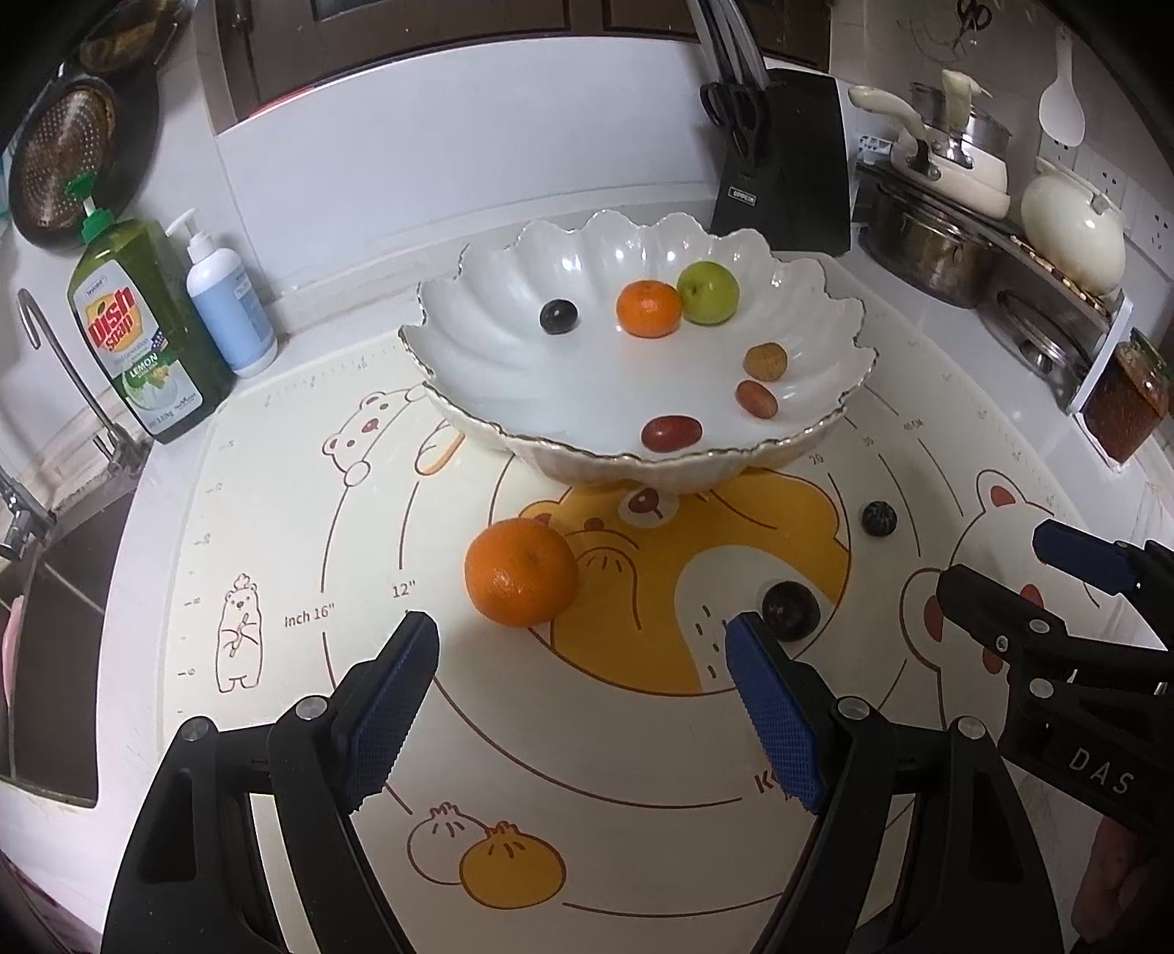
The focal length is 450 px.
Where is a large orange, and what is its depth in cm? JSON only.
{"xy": [519, 568], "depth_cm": 17.4}
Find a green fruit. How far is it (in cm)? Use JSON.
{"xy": [706, 289], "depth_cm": 28.8}
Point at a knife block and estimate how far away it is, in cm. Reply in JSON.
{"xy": [792, 197], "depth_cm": 35.1}
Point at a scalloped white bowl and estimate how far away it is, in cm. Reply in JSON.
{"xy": [569, 402], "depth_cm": 27.3}
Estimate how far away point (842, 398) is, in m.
0.186
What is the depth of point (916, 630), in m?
0.176
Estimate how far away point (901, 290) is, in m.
0.395
